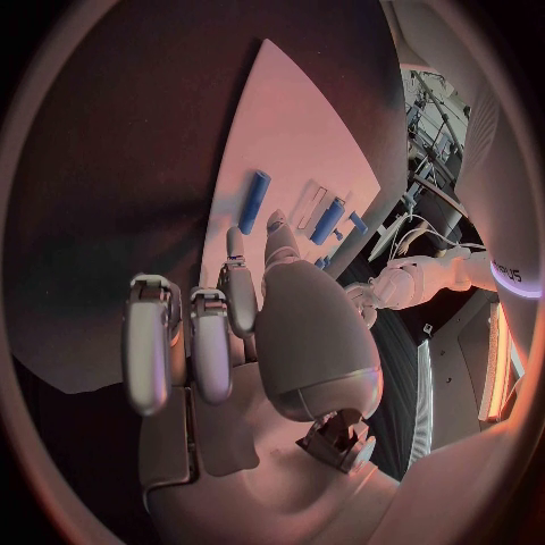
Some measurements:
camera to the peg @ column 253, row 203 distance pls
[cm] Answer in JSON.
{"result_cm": 12.6}
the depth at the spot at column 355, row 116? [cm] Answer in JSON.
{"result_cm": 12.7}
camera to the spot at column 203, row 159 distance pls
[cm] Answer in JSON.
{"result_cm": 9.5}
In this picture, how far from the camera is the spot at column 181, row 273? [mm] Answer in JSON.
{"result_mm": 154}
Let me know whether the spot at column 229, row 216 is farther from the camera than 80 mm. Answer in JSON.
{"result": true}
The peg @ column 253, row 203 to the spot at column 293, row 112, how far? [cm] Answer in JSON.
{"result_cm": 7.2}
